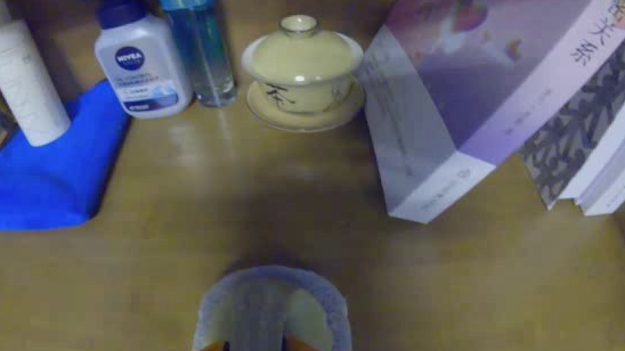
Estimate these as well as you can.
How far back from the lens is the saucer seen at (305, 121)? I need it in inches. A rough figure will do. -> 10 in.
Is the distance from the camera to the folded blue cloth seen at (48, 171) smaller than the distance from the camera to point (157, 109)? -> Yes.
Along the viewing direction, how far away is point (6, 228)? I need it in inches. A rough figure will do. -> 8 in.
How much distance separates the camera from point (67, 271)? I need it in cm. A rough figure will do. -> 18 cm.
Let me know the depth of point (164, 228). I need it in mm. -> 206 mm.
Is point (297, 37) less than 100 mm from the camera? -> No.
